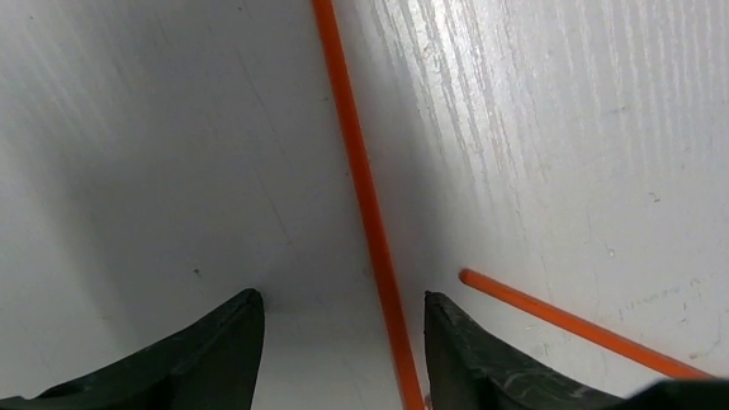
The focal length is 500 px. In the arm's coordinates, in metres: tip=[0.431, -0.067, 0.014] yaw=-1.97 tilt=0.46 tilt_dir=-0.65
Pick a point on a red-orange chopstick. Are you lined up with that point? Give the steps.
Red-orange chopstick: at (389, 307)
Going straight down, the gripper lands at: (340, 296)
Offset right in the picture ≈ 0.016 m
Offset up in the picture ≈ -0.004 m
Picture right, in the arm's axes = (cos(yaw), sin(yaw)) = (cos(-1.97), sin(-1.97)) = (-0.389, -0.921)
Picture up, in the arm's axes = (-sin(yaw), cos(yaw)) = (0.921, -0.389)
Move = offset right * picture right + offset up * picture up = 0.016 * (-0.389, -0.921) + (-0.004) * (0.921, -0.389) = (-0.010, -0.013) m
Target = tip + move = (0.431, -0.067) + (-0.010, -0.013) = (0.421, -0.080) m
Length of the move = sqrt((-0.010)^2 + (-0.013)^2) = 0.016 m
Lined up (within 0.02 m)? 0.016 < 0.02, so yes
